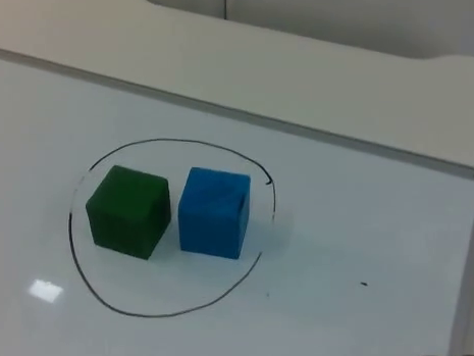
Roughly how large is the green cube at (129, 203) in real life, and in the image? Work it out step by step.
Actual span ≈ 6.5 cm
Edges: (116, 250), (140, 171)
Span in pixels = √((140 − 116)² + (250 − 171)²) = 83 px
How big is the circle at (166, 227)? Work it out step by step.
Actual span ≈ 17.0 cm
Edges: (68, 227), (270, 227)
Span in pixels = 270 − 68 = 202 px
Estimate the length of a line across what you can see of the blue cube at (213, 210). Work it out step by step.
Actual span ≈ 6.7 cm
Edges: (206, 254), (220, 172)
Span in pixels = √((220 − 206)² + (254 − 172)²) = 83 px
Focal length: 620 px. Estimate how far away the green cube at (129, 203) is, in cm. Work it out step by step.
Distance = focal length × actual span ÷ span in pixels = 620 × 6.5 ÷ 83 = 48.6 cm
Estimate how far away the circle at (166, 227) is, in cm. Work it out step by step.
Distance = focal length × actual span ÷ span in pixels = 620 × 17.0 ÷ 202 = 52.2 cm
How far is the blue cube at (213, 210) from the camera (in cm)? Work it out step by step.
Distance = focal length × actual span ÷ span in pixels = 620 × 6.7 ÷ 83 = 50.0 cm
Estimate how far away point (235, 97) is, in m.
0.653
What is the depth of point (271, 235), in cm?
51.7
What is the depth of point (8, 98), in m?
0.646
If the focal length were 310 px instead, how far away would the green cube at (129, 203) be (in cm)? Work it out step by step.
Distance = focal length × actual span ÷ span in pixels = 310 × 6.5 ÷ 83 = 24.3 cm
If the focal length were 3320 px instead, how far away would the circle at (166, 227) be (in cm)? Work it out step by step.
Distance = focal length × actual span ÷ span in pixels = 3320 × 17.0 ÷ 202 = 279.4 cm
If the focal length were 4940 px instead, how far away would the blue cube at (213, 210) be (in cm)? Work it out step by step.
Distance = focal length × actual span ÷ span in pixels = 4940 × 6.7 ÷ 83 = 398.8 cm
